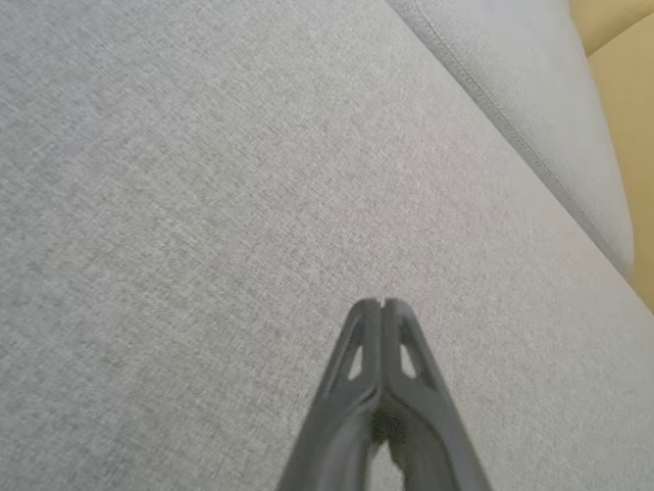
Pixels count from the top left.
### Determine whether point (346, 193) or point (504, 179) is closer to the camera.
point (346, 193)

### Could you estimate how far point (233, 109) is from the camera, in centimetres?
20.4

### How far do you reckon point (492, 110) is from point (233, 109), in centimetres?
48.1

